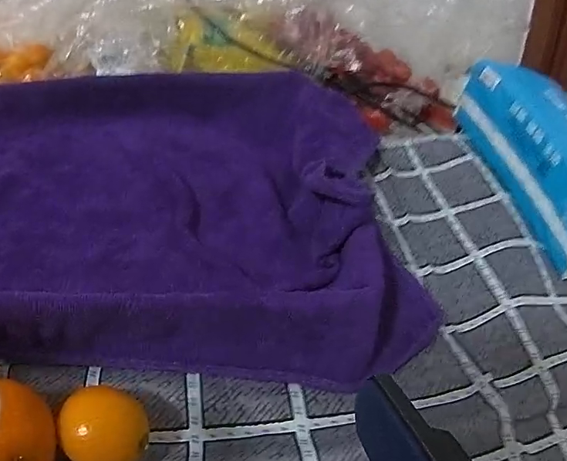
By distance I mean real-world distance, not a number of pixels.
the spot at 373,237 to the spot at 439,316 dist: 4.9 centimetres
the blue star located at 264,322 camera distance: not in this picture
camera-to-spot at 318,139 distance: 28.7 centimetres
